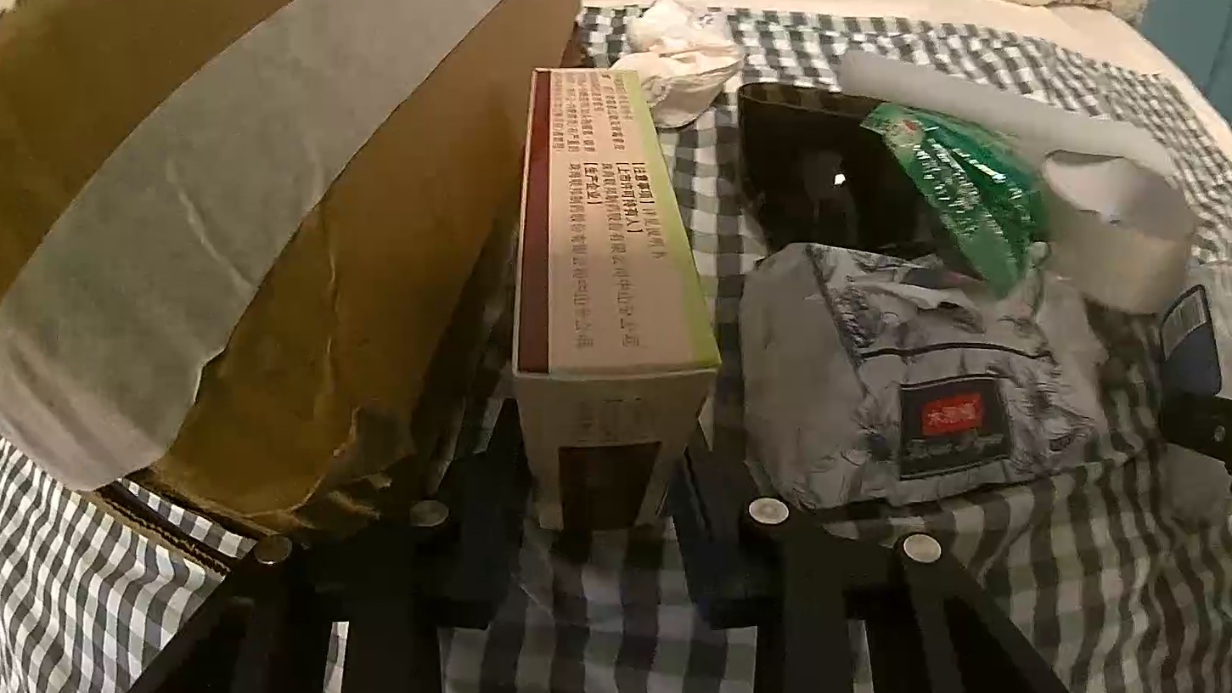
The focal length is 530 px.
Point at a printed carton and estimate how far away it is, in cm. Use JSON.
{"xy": [606, 253], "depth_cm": 8.4}
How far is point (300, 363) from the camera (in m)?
0.078
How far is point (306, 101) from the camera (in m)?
0.074
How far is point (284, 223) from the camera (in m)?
0.072
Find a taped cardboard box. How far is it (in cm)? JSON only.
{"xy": [216, 194], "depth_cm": 5.8}
